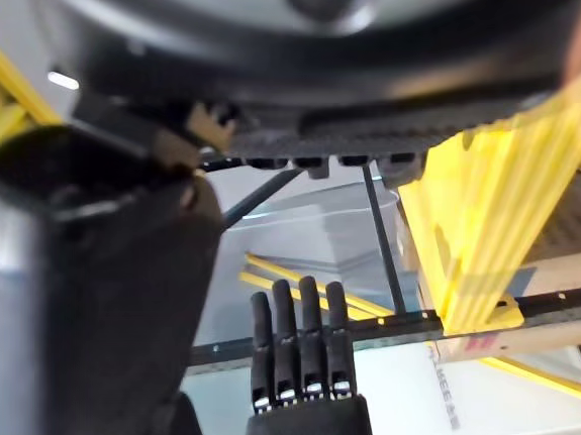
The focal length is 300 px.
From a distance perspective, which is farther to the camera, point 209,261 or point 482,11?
point 209,261

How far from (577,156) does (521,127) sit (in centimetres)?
3.8

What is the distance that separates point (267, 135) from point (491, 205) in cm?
14.5

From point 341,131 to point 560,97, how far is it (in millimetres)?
107

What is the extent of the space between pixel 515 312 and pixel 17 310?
1.503ft

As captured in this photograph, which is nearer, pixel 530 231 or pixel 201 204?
pixel 201 204

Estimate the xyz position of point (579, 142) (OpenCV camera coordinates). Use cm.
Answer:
(12.6, -3.3, 12.8)

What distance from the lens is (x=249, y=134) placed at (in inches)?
2.65

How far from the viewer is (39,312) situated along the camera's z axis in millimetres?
43

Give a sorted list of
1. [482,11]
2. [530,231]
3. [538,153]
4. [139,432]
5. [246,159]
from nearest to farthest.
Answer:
[482,11]
[139,432]
[246,159]
[538,153]
[530,231]

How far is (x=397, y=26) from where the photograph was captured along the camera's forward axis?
4.4cm

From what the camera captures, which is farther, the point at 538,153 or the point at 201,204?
the point at 538,153

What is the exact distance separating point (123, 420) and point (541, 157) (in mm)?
175

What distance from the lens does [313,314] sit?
233mm

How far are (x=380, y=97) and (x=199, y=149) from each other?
0.117 ft

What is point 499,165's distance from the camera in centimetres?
14.1

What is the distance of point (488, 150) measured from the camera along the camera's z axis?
0.152m

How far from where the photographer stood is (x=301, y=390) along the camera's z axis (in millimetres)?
204

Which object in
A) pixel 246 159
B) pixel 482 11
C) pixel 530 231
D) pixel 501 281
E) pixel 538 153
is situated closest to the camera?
pixel 482 11

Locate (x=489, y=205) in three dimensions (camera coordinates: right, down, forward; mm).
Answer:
(106, -6, 159)

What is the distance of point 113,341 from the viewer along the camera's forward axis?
53 mm

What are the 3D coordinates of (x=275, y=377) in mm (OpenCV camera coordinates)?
(-11, 113, 214)

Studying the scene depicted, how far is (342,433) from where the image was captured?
0.596ft
